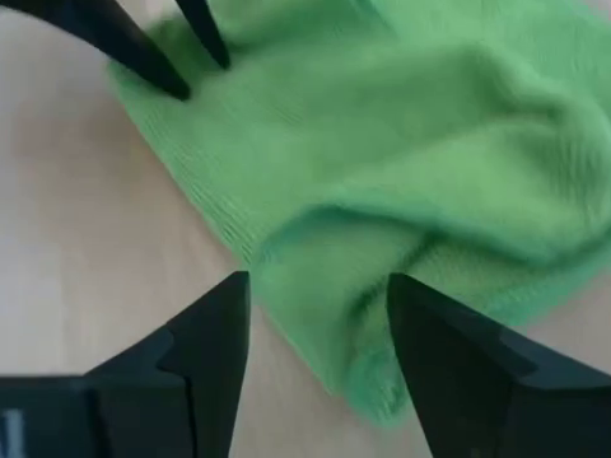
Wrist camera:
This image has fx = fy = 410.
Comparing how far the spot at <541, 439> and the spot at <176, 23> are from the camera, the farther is the spot at <176, 23>.
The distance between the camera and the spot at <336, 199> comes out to 14.0 centimeters.
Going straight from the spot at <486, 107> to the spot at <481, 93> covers 0.6 centimeters.
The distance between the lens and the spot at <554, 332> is 14.0 centimeters.
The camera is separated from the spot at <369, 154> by 15.8 centimeters.
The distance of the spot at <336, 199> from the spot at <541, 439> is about 9.6 centimeters.
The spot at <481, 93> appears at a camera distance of 15.7 centimeters.
